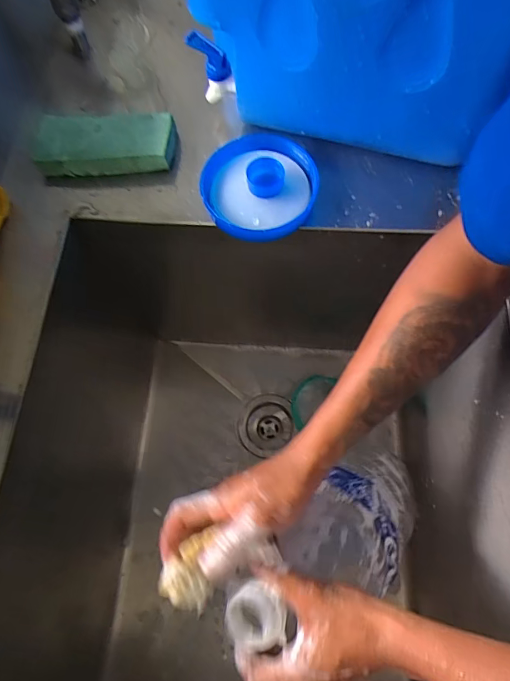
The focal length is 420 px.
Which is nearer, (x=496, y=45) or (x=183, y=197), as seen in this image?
(x=496, y=45)

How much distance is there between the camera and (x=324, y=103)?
1.402 ft

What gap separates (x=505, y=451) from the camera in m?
0.401

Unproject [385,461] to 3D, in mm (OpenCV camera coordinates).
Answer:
(186, 173, 604)

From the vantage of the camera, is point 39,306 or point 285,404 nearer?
point 39,306

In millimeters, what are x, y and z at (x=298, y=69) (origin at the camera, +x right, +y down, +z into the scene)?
(41, -255, 399)

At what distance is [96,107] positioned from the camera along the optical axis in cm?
57.7

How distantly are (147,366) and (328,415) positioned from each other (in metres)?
0.712

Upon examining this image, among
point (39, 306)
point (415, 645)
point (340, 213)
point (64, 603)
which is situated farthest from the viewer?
point (64, 603)

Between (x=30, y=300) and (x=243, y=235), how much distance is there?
22.3 cm

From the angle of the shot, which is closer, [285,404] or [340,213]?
[340,213]

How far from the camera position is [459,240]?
12.63 inches

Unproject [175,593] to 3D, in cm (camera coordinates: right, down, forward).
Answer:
(-6.0, 19.2, 32.2)

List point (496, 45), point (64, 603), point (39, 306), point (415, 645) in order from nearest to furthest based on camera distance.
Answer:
1. point (415, 645)
2. point (496, 45)
3. point (39, 306)
4. point (64, 603)

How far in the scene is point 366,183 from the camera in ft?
1.562

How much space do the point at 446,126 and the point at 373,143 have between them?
7.4 centimetres

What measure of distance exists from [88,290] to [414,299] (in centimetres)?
47.0

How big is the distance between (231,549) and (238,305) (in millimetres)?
471

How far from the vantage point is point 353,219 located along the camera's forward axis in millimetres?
458

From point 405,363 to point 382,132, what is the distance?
0.832 ft

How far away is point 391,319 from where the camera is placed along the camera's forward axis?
349mm

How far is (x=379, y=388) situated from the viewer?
0.345 m

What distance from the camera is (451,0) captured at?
1.024 ft
